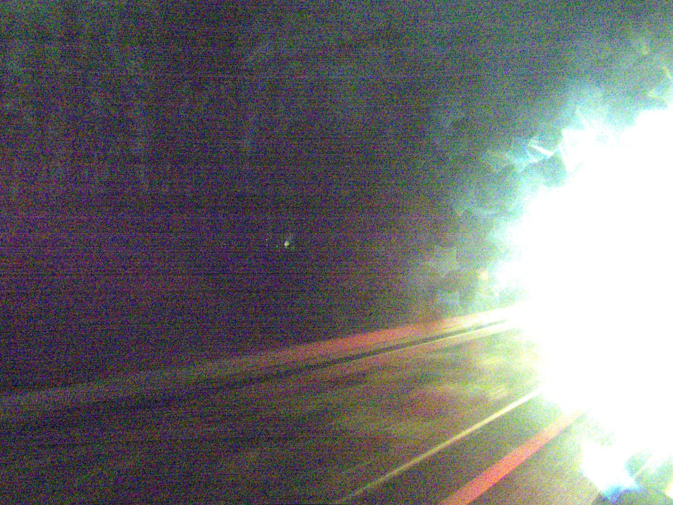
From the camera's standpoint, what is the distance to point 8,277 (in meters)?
5.17

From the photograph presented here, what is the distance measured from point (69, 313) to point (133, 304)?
92cm

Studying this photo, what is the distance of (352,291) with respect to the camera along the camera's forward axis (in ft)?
32.4

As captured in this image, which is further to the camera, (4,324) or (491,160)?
(491,160)

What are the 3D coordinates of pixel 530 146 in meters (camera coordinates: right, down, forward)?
(23.02, -12.14, 51.31)

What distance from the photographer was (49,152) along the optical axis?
11684 mm

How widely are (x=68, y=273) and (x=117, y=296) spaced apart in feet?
2.39

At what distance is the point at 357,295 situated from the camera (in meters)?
9.77

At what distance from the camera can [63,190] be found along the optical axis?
11.7 m

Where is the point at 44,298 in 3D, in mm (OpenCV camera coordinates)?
(-3849, 580, 5272)

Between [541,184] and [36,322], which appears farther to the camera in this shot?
[541,184]

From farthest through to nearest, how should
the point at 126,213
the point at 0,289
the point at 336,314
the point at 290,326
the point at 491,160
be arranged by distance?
the point at 491,160, the point at 290,326, the point at 126,213, the point at 336,314, the point at 0,289

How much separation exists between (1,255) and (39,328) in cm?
111

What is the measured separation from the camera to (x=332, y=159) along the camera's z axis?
11.2 meters

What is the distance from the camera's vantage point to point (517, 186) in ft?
172

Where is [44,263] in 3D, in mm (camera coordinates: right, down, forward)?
(-3859, 138, 5286)

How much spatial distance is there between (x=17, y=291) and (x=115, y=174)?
52631 millimetres

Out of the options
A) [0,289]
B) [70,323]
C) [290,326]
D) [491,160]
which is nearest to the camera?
[0,289]

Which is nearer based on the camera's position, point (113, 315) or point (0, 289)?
point (0, 289)

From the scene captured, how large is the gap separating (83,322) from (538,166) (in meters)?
53.2

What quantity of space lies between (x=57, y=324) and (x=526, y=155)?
45463 mm

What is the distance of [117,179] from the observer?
51885mm

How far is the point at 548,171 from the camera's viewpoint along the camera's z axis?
5017cm
